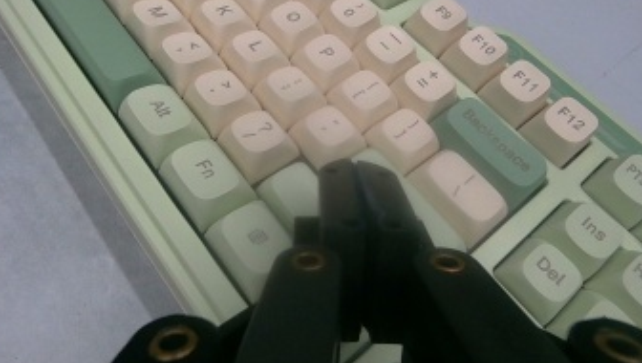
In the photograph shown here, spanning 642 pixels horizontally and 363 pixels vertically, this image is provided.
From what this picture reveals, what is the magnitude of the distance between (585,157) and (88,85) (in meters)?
0.160

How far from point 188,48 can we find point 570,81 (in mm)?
137

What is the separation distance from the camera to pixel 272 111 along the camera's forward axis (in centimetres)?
12.7

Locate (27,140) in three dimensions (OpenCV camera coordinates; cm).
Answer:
(-9.6, -1.3, 13.4)

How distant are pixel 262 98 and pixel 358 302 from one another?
0.073 metres

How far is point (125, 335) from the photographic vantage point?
0.364ft

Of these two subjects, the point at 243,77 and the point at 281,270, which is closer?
the point at 281,270

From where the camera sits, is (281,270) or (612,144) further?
(612,144)

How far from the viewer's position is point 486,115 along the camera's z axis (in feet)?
0.427

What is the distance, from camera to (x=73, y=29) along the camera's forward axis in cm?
12.6

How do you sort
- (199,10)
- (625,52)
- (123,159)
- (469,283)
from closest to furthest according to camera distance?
1. (469,283)
2. (123,159)
3. (199,10)
4. (625,52)

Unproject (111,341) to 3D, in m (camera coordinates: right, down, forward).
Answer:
(-0.056, 0.043, 0.109)

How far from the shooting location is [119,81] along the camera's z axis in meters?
0.119

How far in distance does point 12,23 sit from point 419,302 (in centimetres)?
15.2

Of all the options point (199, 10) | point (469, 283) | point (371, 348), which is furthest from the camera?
point (199, 10)

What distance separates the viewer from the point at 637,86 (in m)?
0.218

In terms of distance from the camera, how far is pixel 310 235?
8.3 cm

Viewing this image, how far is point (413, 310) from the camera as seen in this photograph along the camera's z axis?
0.241ft

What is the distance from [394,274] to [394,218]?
0.034 ft

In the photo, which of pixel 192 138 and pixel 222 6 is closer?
pixel 192 138

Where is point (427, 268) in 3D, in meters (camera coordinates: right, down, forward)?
(0.018, 0.015, 0.071)

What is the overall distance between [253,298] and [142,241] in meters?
0.037

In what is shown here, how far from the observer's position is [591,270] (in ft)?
0.371
